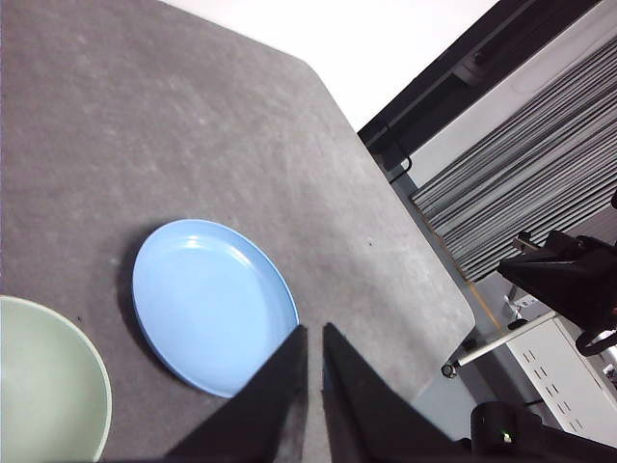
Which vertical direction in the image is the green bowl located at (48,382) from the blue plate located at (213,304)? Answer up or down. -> Down
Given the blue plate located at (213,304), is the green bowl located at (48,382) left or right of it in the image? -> Left
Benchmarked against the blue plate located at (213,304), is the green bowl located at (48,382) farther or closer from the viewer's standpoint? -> Closer
